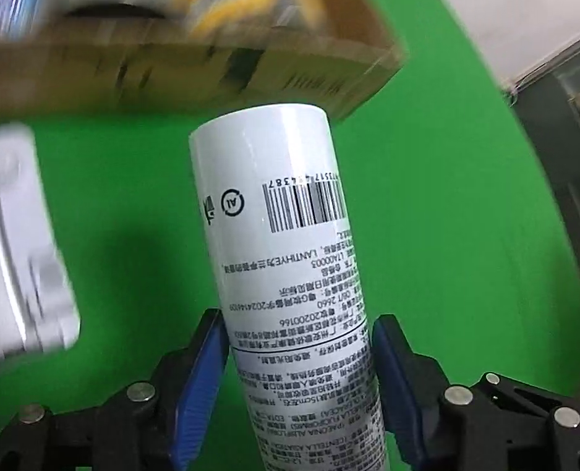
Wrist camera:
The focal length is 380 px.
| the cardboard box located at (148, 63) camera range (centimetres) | 15 |
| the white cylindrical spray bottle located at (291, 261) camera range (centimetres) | 10 |
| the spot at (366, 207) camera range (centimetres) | 28 |
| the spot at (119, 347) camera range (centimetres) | 16 |
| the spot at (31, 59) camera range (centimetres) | 12 |
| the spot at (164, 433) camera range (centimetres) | 7 |
